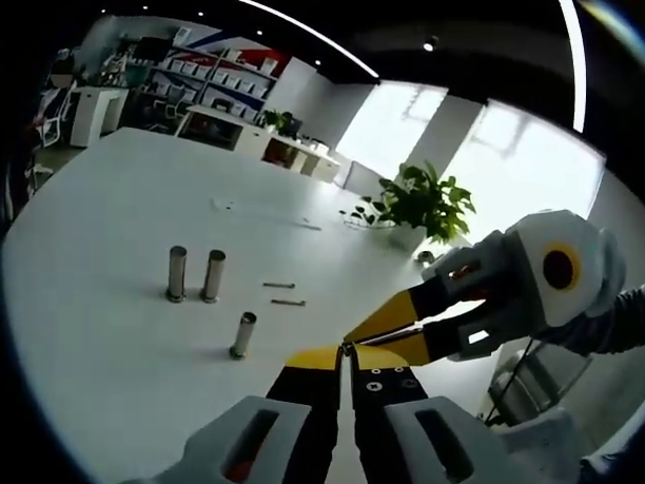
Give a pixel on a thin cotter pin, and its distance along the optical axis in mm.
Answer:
[289, 303], 313 mm

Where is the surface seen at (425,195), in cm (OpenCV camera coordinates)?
(39.4, -18.2, 78.6)

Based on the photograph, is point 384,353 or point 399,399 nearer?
point 399,399

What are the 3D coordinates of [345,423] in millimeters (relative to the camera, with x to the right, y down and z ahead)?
(19, 192, 179)

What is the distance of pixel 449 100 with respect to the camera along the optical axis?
2355 mm

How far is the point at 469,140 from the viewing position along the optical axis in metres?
2.227

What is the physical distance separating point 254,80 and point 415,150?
153.87 inches

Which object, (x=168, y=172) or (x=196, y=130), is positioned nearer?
(x=168, y=172)

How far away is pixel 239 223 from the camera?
436mm

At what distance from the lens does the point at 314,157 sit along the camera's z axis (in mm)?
3375

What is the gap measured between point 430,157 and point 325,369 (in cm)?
307.9

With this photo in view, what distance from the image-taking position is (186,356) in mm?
168

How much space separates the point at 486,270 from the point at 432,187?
774mm

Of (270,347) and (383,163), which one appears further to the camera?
(383,163)

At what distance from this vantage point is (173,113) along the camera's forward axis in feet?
10.014

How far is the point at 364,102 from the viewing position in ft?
13.014

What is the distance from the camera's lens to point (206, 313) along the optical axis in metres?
0.226

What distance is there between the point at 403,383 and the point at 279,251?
1.224 feet
